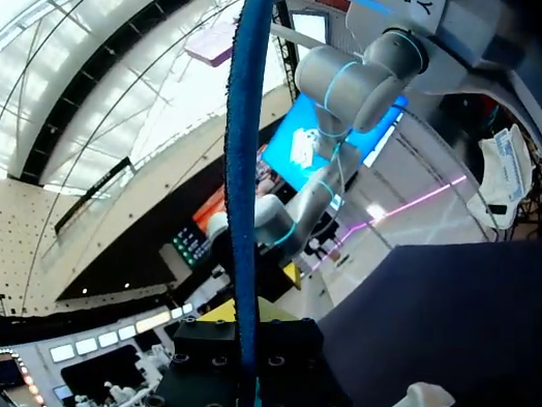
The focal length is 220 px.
Operator: What is the true 3D distance from the insole at (243, 169) to point (294, 40) (meters)?
Robot: Close to 2.4 m.
Operator: how far away is point (399, 179) from the camera in this shot
(in meters)
Robot: 3.9 m.
Operator: Which is nearer to the camera, would you say: the insole at (243, 169) or point (294, 40)?
Robot: Pretty sure it's the insole at (243, 169).
Operator: Okay, point (157, 215) versus point (394, 165): which one's closer to the camera?
Robot: Point (394, 165) sits closer.
Operator: Find the distance between point (114, 266) and point (394, 165). (in meters)
Robot: It comes to 8.4 m.
Operator: From the camera, how far is point (199, 185) (meters)?
Robot: I'd say 6.5 m.
